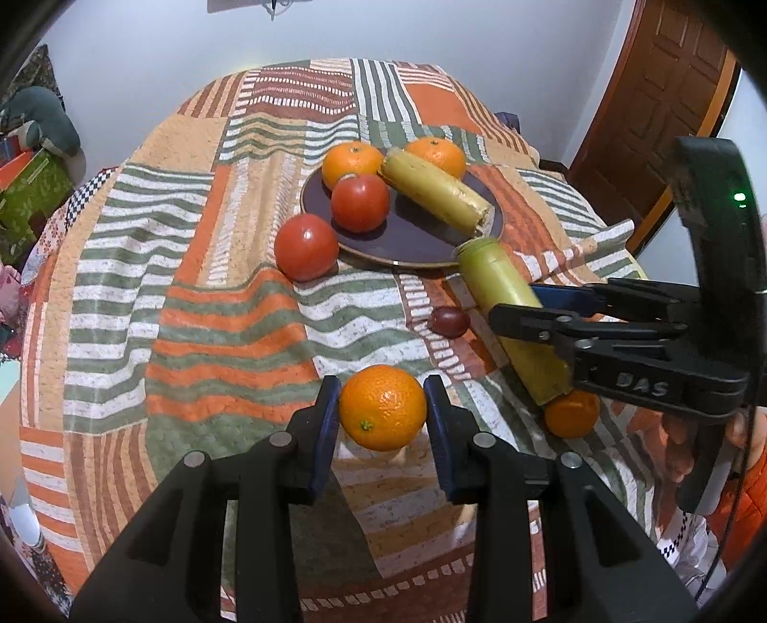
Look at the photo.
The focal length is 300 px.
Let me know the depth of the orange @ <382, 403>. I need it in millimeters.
The orange @ <382, 403> sits about 99 millimeters away.
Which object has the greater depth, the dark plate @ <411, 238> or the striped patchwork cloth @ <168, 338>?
The more distant is the dark plate.
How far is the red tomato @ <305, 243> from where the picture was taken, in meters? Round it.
Around 0.19 meters.
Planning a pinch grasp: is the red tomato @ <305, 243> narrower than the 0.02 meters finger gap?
No
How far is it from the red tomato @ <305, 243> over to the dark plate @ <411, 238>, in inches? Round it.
Best guess: 4 inches.
